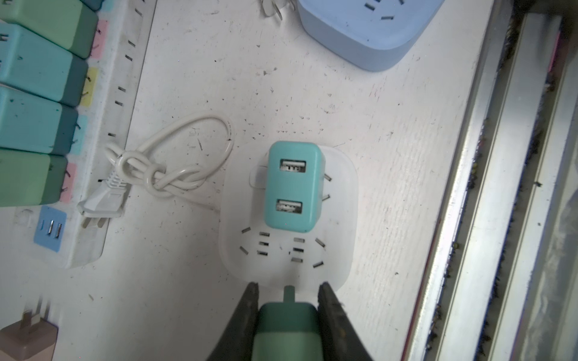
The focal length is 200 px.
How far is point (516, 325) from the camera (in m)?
0.137
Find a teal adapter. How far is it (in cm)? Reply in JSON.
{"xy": [293, 187], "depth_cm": 9.5}
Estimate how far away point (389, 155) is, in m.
0.159
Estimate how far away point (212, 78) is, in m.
0.194
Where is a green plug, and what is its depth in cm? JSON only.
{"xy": [287, 325], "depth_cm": 7.6}
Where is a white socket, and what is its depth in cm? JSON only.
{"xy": [281, 270], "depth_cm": 14.0}
